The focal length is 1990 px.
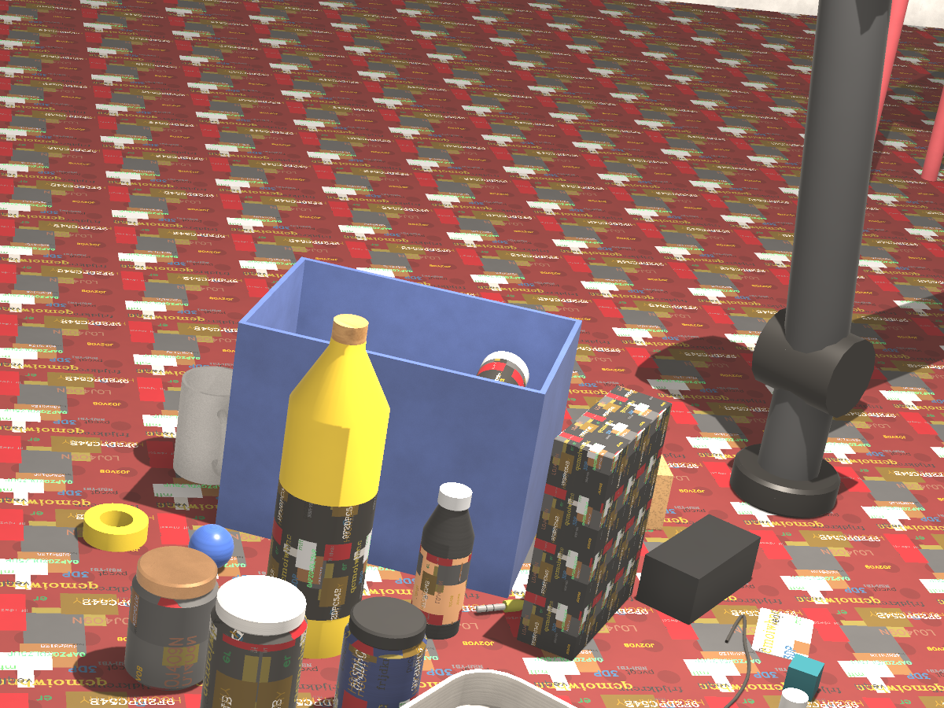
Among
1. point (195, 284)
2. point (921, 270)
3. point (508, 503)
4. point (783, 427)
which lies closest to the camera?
point (508, 503)

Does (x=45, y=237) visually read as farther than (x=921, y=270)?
No

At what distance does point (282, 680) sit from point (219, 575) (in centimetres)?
33.0

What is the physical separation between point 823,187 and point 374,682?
722mm

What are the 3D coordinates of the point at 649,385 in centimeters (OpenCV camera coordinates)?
(21.9, 3.8, 245.9)

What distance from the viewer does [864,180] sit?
2028mm

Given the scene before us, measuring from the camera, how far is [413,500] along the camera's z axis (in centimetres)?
191.5

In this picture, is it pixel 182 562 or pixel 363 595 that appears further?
pixel 363 595

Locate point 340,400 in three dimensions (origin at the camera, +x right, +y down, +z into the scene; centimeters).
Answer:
(-11.2, 4.0, 169.0)

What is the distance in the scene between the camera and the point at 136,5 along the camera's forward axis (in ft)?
12.249

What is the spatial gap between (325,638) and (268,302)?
36.2 cm

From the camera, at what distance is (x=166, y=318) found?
2421 millimetres

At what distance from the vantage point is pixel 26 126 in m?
2.999

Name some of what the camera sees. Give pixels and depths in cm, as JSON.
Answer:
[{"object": "ball", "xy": [213, 543], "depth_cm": 187.2}, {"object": "jar", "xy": [381, 654], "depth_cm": 164.8}]

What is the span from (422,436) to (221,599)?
0.374 m

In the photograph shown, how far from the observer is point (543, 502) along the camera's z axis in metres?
1.804

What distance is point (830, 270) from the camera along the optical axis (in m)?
2.070

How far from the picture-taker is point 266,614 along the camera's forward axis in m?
1.555
